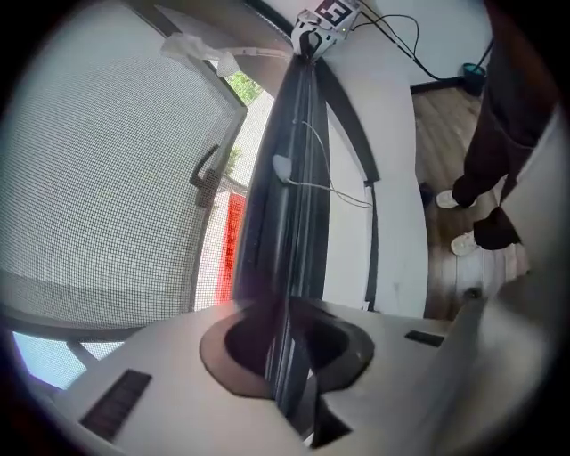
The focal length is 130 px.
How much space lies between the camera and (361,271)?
690mm

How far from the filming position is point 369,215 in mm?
817

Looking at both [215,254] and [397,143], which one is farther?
[397,143]

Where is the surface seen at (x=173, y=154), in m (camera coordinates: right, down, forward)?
(-0.289, -0.188, 0.262)

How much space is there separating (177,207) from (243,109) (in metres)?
0.46

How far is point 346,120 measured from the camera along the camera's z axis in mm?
494

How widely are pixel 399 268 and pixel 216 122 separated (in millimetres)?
1146

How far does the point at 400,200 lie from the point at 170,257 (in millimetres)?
1176

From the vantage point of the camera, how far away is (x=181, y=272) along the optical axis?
0.968 feet

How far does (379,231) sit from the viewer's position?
776 millimetres

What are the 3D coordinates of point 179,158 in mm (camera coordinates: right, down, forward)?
(-281, -184, 279)

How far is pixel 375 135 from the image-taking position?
55.4 cm

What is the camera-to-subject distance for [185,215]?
0.31 metres

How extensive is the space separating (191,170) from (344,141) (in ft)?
2.32

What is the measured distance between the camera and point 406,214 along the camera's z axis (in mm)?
690

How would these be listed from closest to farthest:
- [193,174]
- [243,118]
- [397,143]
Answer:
[193,174] < [243,118] < [397,143]

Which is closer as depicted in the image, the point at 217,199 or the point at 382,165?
the point at 217,199

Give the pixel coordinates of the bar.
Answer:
(282, 223)
